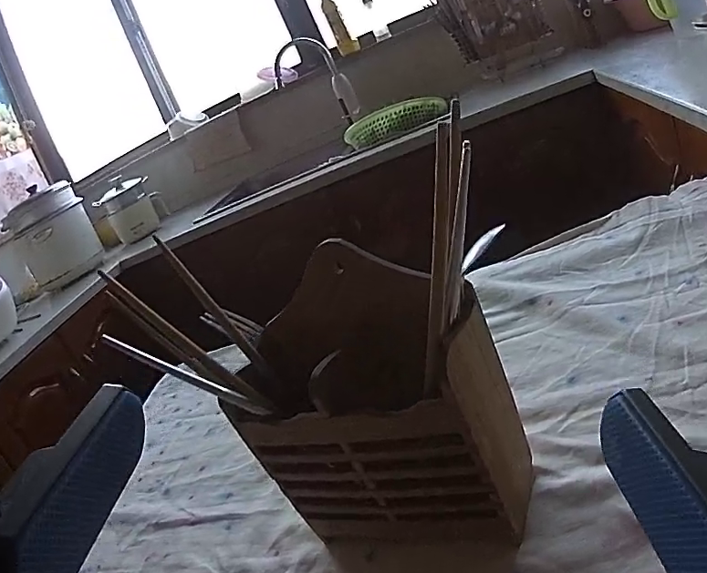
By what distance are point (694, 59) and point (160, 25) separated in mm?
1723

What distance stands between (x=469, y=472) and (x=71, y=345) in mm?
1238

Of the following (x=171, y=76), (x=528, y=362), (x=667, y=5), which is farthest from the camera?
(x=171, y=76)

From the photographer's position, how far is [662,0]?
37.15 inches

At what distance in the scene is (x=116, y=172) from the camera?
2012 mm

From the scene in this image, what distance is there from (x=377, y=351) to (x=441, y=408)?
68 mm

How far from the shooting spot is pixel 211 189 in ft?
6.209

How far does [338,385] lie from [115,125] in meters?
2.042

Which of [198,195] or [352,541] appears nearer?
[352,541]

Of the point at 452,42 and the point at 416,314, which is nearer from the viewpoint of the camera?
the point at 416,314

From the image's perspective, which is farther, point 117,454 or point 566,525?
point 566,525

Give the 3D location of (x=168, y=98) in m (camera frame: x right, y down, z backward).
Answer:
(-0.678, -0.669, -1.880)

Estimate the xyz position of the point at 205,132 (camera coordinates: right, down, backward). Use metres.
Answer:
(-0.505, -0.515, -1.809)

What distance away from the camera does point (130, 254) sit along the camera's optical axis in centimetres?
153.1

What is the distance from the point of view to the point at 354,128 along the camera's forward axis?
4.420ft

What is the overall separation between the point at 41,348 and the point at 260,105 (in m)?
1.028

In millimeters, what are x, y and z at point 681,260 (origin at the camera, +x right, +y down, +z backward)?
(277, -17, -419)

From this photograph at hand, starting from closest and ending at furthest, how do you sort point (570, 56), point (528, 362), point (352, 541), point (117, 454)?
point (117, 454) < point (352, 541) < point (528, 362) < point (570, 56)

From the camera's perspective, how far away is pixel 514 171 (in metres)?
1.201

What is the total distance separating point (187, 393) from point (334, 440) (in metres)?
0.402

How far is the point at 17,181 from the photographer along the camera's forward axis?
1.900 metres

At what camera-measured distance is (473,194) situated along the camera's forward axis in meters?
1.241

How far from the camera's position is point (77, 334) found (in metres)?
1.275
